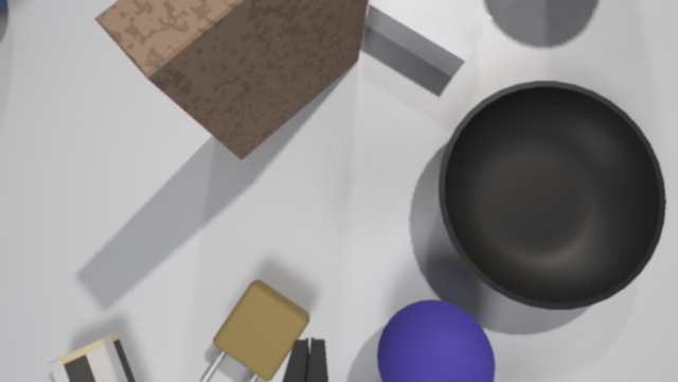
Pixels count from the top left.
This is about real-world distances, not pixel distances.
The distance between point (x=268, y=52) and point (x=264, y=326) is 12 cm.
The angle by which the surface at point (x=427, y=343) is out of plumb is 54 deg.
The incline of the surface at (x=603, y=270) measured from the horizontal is 49 deg.
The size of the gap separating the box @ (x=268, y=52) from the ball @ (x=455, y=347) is 11 cm.
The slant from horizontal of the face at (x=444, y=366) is 10 deg.
